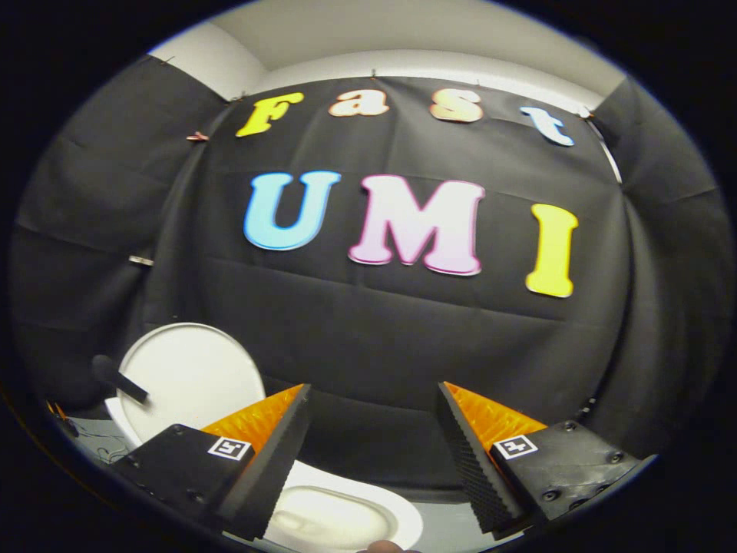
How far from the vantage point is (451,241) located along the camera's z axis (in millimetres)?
622

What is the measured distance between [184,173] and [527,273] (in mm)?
1492

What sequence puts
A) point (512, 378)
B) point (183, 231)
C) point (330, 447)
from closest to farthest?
point (512, 378) < point (330, 447) < point (183, 231)

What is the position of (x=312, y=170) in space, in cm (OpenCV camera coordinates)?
(-19.4, -41.7, 77.5)

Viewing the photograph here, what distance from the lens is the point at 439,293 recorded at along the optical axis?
24.08 inches

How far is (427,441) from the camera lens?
54.7cm

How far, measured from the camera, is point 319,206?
0.74 meters

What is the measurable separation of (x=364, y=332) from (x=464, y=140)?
75.5 centimetres

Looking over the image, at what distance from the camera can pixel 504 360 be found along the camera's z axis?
545 mm

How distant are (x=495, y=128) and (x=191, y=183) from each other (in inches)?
52.43

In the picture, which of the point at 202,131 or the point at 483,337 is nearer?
the point at 483,337

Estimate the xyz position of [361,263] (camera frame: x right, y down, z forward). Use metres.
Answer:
(-0.020, -0.041, 0.672)

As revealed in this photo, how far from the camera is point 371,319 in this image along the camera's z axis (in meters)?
0.64

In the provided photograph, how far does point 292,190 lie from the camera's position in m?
0.78

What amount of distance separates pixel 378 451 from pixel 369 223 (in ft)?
2.51

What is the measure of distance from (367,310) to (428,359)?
0.22m

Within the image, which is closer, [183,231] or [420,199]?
[420,199]

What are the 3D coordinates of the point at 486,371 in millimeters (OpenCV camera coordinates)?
(301, 276, 551)

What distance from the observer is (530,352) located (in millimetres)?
530

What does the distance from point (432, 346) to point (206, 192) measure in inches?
44.93

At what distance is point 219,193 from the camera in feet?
2.87

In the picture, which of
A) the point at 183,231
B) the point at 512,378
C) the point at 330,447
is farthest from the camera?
the point at 183,231

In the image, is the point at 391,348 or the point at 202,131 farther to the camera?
the point at 202,131
